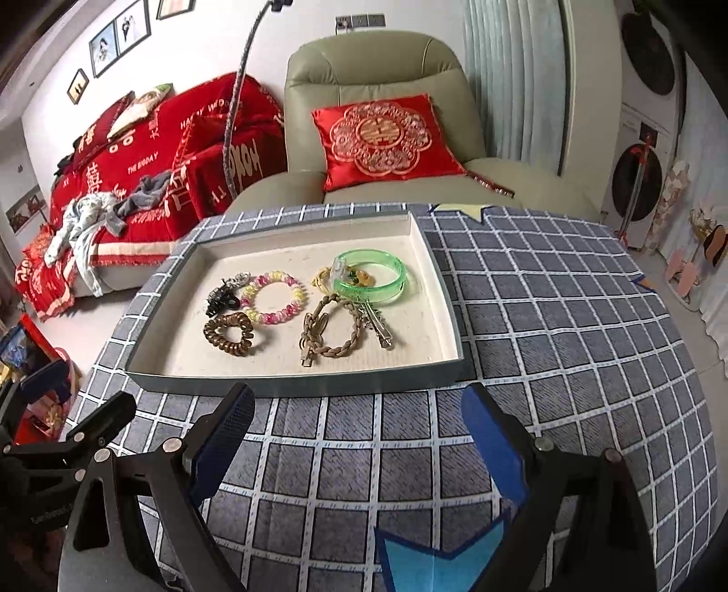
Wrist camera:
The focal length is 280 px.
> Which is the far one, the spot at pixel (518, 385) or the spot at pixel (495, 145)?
spot at pixel (495, 145)
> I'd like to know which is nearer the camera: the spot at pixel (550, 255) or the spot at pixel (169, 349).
spot at pixel (169, 349)
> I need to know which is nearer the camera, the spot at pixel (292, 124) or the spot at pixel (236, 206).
spot at pixel (236, 206)
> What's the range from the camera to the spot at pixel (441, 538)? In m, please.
0.121
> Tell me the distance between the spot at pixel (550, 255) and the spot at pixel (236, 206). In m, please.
0.656
